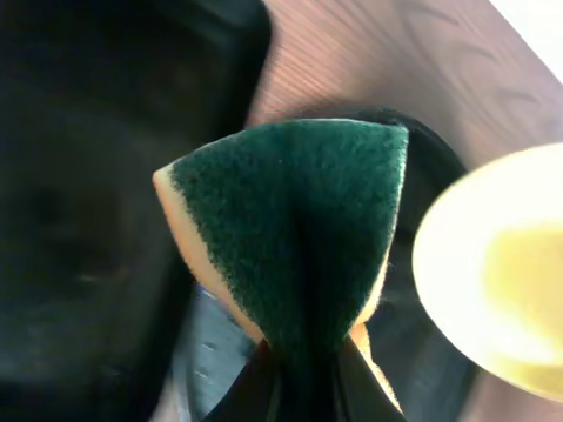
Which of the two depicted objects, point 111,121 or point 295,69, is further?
point 295,69

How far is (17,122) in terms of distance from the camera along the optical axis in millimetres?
208

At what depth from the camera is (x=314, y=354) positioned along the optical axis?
74 millimetres

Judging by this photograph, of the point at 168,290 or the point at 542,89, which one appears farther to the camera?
the point at 542,89

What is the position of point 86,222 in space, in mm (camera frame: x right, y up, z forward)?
(-112, -7, 226)

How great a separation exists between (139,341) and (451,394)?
35.3 cm

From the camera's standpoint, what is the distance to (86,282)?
0.226 m

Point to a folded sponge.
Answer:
[296,222]

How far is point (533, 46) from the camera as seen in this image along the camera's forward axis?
0.514 metres

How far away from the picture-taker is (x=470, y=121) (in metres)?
0.437

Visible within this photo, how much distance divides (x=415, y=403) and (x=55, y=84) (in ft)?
1.349

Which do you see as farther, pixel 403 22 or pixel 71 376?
pixel 403 22

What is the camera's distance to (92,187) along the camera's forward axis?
0.745ft

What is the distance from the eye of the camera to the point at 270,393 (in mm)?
62

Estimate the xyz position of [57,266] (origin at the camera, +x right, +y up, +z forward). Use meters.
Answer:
(-0.124, -0.031, 0.219)

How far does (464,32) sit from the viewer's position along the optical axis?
0.429 metres

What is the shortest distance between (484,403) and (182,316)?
16.42 inches

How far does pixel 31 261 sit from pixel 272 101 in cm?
18.7
